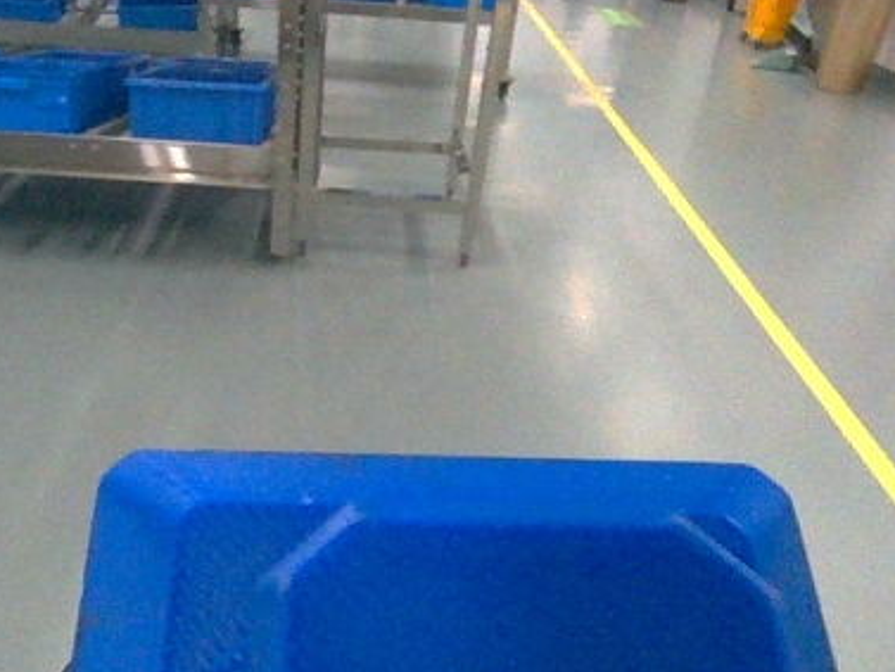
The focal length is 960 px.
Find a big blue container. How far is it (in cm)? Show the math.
Pixel: (164, 89)
Edges: (130, 95), (273, 104)
Apparent size = √((273 − 130)² + (104 − 95)²) = 143 px
Actual size ≈ 35.9 cm
Distance = focal length × actual size / apparent size = 960 × 35.9 / 143 = 241.0 cm
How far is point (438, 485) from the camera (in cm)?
6.6
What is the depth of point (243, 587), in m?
0.06
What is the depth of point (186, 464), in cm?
7.0
